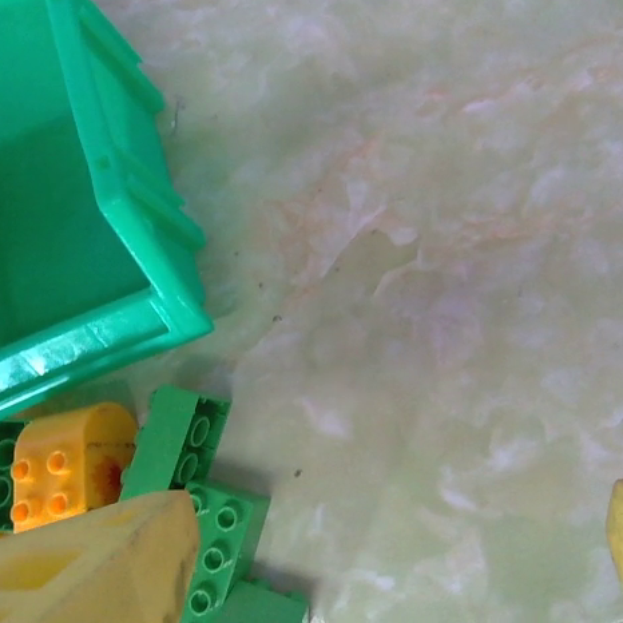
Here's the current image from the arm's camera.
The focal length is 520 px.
Question: In this image, how far are the gripper's fingertips from the green lego at (178, 439)? Reply in plain English.
Answer: roughly 5.8 inches

Question: Looking at this frame, should the TCP go left to align with the orange brick at (71, 456)?
Answer: yes

Question: Based on this wrist cam shot, is the green bin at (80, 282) left of where the TCP is now?
Answer: yes

